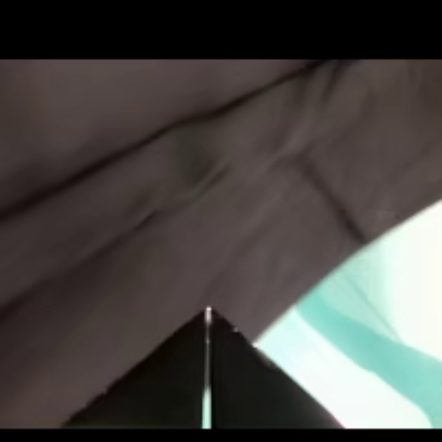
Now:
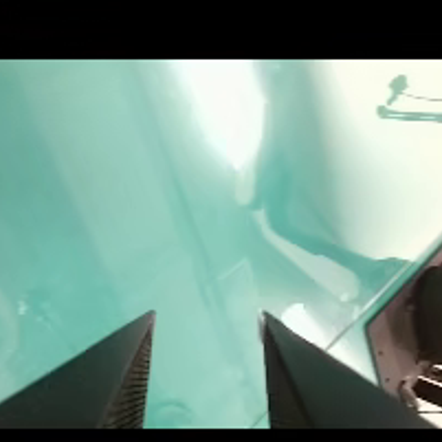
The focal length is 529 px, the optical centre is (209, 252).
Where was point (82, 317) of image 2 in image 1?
out of view
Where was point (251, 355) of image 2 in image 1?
out of view
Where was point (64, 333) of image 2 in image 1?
out of view
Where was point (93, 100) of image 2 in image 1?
out of view
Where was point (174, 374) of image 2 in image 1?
out of view
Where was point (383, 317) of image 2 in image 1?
out of view
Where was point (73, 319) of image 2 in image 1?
out of view
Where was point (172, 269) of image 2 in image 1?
out of view
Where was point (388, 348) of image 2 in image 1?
out of view
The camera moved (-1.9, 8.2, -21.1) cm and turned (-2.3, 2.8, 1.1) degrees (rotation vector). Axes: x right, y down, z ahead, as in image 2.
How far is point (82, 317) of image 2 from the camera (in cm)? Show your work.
Same point in image 1: out of view, so can't triangulate
Estimated depth ≈ 39.4 cm
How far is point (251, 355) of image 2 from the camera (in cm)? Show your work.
Same point in image 1: out of view, so can't triangulate
Estimated depth ≈ 51.6 cm
